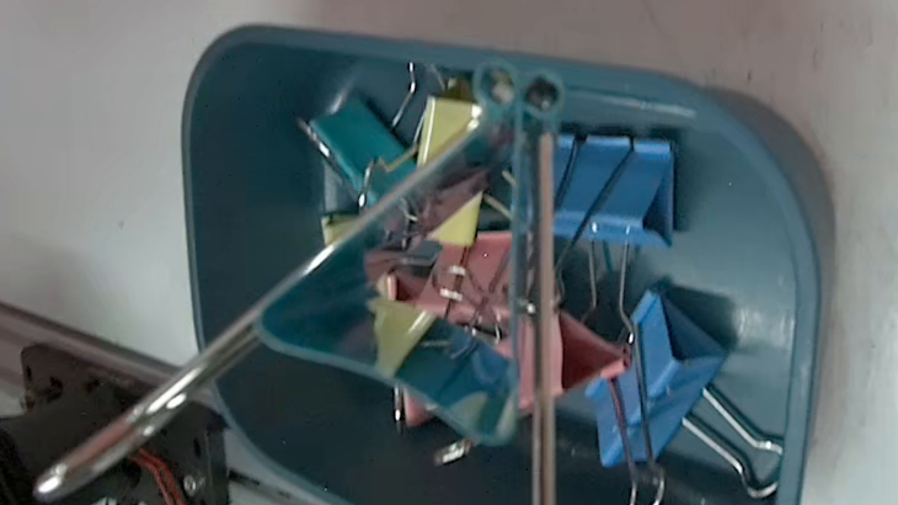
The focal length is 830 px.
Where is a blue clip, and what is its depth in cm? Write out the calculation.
Position in the image: (613, 173)
Endpoints: (615, 136), (615, 243)
Size in pixels = 243 - 136 = 107 px
Real size: about 3.4 cm
Distance = focal length * real size / size in pixels = 830 * 3.4 / 107 = 26.4 cm
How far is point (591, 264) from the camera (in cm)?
30.3
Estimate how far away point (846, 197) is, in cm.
25.2
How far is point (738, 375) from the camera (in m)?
0.281
